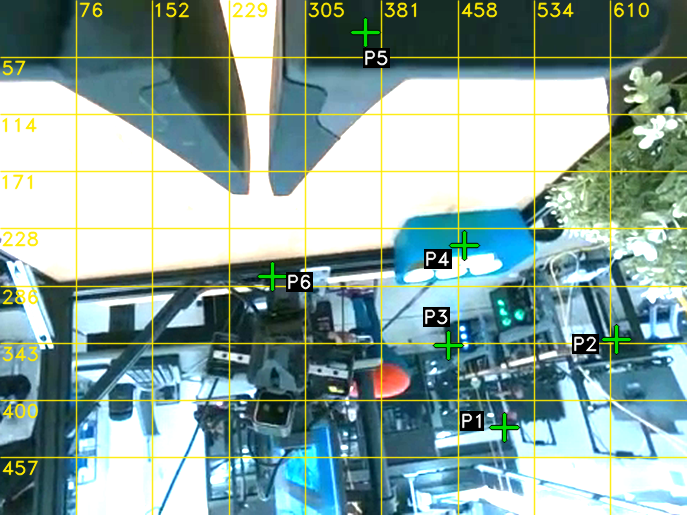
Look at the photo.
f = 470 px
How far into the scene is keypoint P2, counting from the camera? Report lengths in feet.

12.9ft

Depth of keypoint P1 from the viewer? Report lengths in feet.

14.5ft

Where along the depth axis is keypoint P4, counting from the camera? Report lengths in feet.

2.2ft

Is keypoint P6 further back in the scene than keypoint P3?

no

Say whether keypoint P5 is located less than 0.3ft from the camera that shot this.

yes

